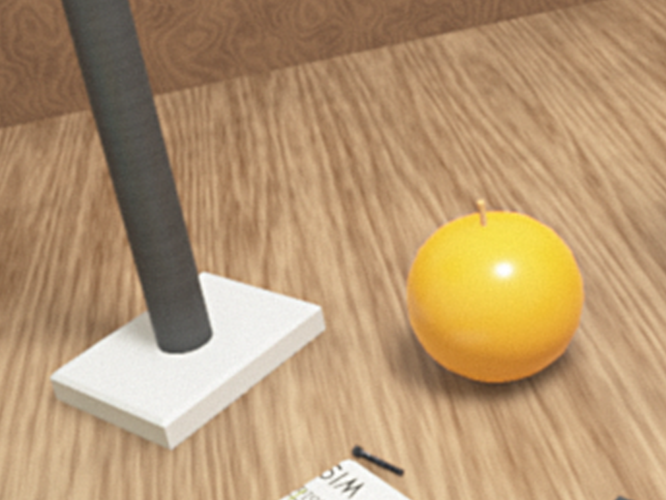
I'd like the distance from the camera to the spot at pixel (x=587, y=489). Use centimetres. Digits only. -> 42.8
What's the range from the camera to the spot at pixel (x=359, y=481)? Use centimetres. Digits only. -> 45.0
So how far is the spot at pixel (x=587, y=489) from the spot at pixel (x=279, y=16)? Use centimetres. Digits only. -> 49.7
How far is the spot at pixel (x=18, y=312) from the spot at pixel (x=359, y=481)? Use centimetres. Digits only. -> 23.7
